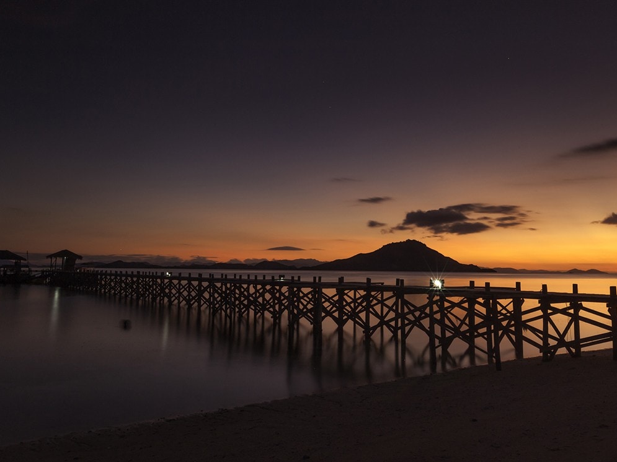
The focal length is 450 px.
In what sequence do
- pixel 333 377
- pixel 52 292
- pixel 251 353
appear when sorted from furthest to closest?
1. pixel 52 292
2. pixel 251 353
3. pixel 333 377

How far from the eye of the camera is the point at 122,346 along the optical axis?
22.2 meters

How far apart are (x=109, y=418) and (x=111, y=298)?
40.8 meters

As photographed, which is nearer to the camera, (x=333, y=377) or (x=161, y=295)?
(x=333, y=377)

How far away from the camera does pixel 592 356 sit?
1211 centimetres

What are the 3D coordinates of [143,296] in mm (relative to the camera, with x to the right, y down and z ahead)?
(-16379, 6557, 45857)

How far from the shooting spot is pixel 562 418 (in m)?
7.10

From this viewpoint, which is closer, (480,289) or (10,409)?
(10,409)

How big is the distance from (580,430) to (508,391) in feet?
11.5

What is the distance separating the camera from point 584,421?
677 cm

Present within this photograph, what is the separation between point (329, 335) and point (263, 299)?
7799 mm

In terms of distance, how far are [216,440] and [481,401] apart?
17.6 feet

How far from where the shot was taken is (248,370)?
17.0 meters

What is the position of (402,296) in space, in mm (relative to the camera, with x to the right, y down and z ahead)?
(4157, 2920, 19787)

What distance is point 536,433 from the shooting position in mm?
6543

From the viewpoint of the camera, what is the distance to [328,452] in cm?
707

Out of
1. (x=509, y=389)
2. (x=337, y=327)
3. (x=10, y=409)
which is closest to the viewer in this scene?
(x=509, y=389)

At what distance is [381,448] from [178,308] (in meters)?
33.9

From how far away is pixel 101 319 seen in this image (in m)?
31.9

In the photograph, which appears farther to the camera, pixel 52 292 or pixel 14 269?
pixel 14 269

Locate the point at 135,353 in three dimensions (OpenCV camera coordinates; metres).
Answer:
(-7.64, 5.47, 20.40)

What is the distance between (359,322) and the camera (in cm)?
2339

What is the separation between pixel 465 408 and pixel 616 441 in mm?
3447
